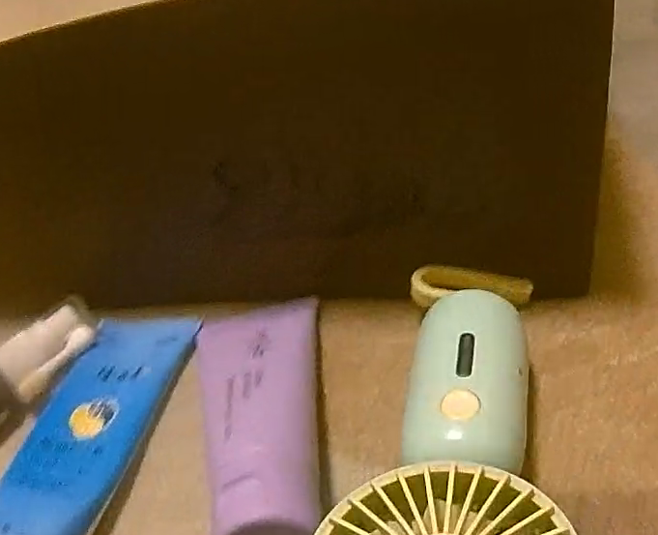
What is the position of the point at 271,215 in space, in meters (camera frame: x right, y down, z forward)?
(-0.019, -0.018, 0.240)

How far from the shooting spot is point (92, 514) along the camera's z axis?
19.7cm

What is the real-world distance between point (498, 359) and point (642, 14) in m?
0.39

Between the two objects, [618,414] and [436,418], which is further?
[618,414]

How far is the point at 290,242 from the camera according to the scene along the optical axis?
246mm

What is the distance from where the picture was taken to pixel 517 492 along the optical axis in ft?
0.43

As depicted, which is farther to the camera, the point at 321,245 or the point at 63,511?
the point at 321,245

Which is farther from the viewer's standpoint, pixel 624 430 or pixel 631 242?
pixel 631 242

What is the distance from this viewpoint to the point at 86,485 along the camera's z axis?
0.20m

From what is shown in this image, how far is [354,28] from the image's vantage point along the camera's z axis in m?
0.19

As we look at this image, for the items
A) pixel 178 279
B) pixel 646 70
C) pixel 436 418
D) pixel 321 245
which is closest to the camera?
pixel 436 418

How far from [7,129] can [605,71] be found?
0.19 m

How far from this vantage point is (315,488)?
17.8 centimetres

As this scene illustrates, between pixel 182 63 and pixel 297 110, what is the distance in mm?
38

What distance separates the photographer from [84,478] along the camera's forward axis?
0.673 feet

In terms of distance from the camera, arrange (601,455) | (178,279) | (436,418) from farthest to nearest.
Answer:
1. (178,279)
2. (601,455)
3. (436,418)

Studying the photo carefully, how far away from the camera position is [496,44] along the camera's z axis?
188 mm

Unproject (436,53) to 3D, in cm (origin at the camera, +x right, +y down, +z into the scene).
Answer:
(2.7, -6.0, 19.3)

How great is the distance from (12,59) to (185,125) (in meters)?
0.06

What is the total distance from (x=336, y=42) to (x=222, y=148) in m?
0.05

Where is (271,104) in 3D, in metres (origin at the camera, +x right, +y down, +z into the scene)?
(-0.018, -0.049, 0.213)

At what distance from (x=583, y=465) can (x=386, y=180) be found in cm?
10.4

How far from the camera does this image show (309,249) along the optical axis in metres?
0.25
